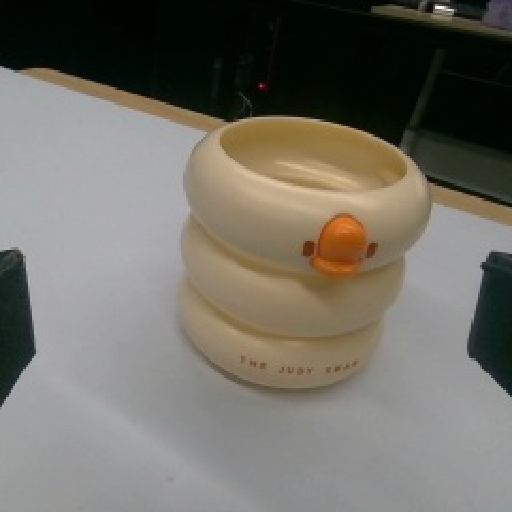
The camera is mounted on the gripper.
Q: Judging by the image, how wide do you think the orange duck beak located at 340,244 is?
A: 2 centimetres.
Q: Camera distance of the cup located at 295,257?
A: 16 centimetres.
